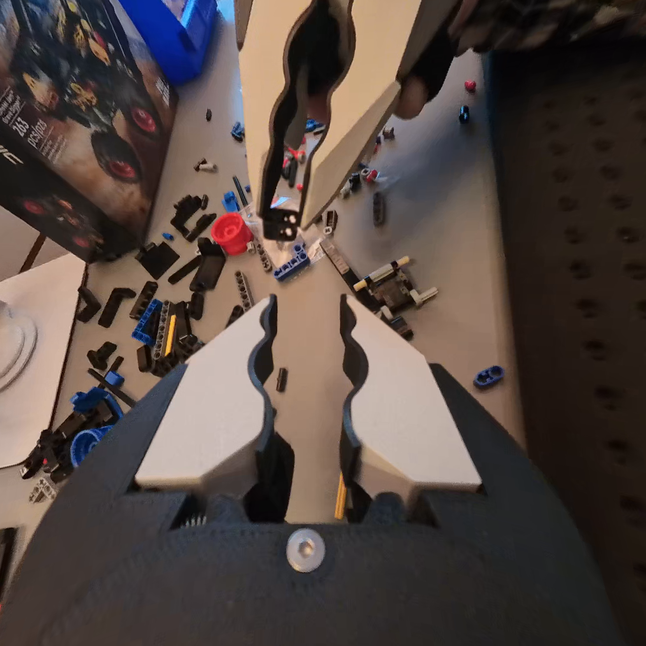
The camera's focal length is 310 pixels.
The single blue link at <488, 375> appears at a camera distance of 174 mm.
Seen from the camera, the grey table at <453, 209> lies at a depth of 232 mm.
Measured in 3D, the distance from the small partly built assembly at <392, 284> to the small black pin at <281, 379> is 98 mm.
The distance from the camera to the small black pin at <281, 379> is 209 mm.
The red wheel hub at <230, 234> lies at a distance from the thin yellow axle at <340, 496> of about 219 mm.
The z-distance from the camera to the small partly built assembly at <392, 284> is 212 mm.
The camera sees the thin yellow axle at <340, 496> at a depth of 169 mm.
